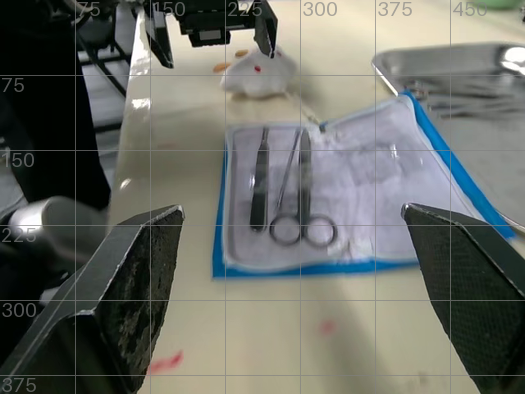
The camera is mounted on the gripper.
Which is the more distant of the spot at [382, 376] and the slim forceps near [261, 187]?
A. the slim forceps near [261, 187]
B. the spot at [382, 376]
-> A
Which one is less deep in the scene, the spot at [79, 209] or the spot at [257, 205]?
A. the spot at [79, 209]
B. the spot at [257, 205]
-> B
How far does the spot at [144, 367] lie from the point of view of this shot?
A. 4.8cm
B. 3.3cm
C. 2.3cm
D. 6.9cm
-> D
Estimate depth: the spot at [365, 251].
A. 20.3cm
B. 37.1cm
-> A
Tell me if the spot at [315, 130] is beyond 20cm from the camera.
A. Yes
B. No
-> A
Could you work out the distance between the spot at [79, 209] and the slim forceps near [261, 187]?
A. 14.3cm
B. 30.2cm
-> B
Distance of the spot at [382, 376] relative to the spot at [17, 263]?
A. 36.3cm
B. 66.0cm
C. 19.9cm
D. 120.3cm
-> A
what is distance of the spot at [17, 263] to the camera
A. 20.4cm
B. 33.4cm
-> B
